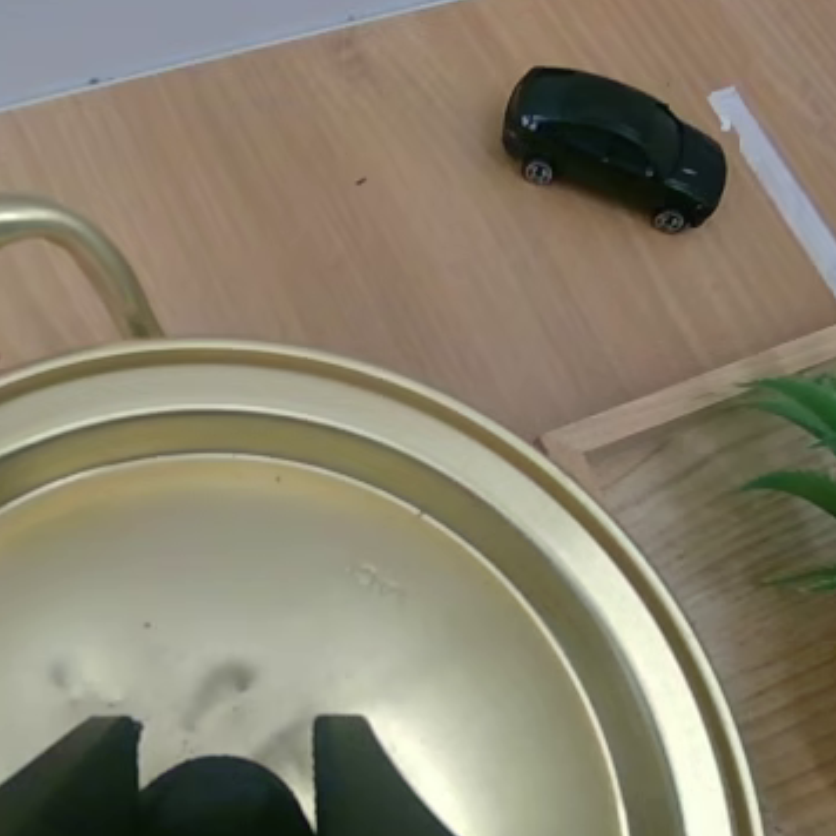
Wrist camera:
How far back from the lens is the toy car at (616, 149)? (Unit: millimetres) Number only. 256
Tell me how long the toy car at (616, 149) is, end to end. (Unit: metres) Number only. 0.068
